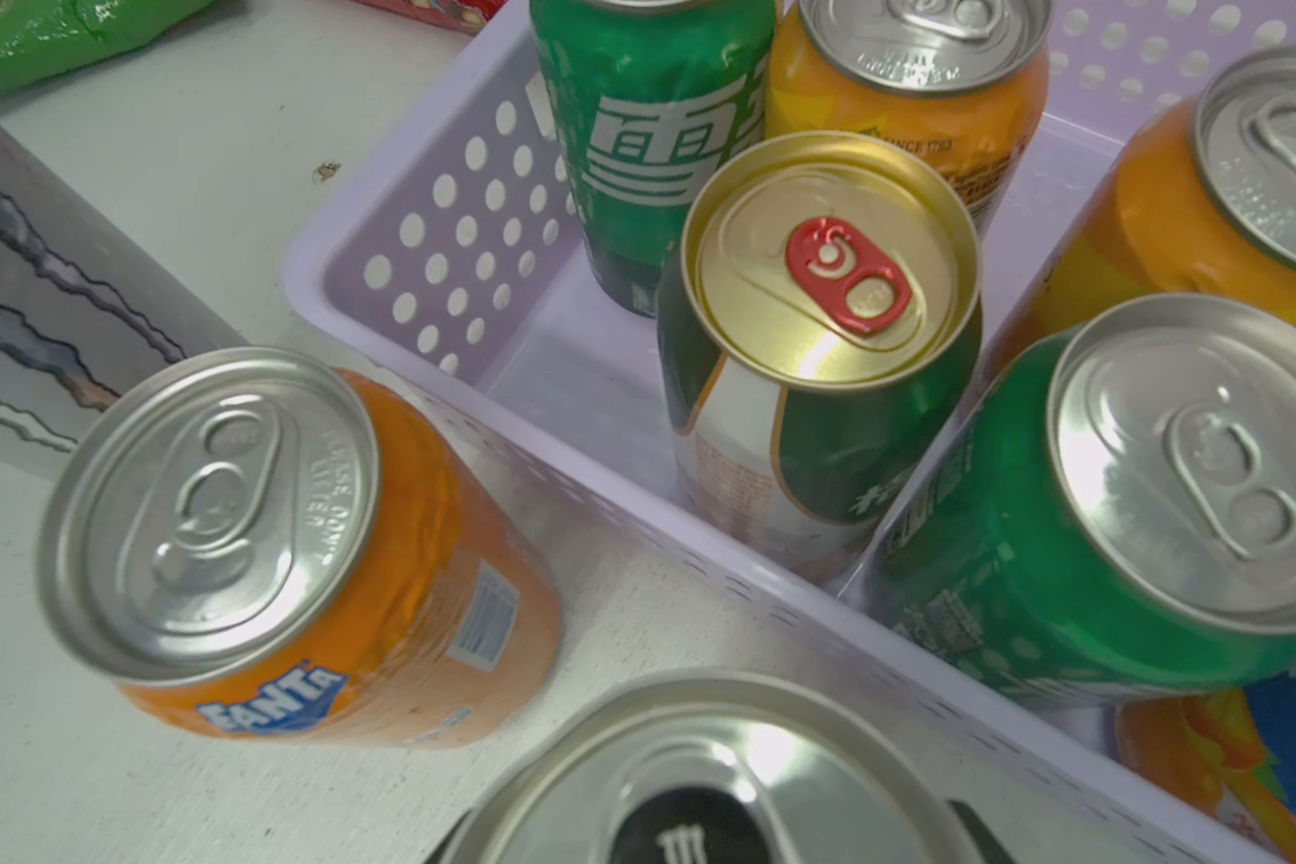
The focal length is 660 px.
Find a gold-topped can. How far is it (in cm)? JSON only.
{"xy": [824, 261], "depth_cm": 12.2}
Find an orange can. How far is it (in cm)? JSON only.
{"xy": [279, 548], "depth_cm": 10.5}
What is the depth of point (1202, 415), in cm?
10.9
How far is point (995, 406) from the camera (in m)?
0.124
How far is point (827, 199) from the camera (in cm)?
12.8
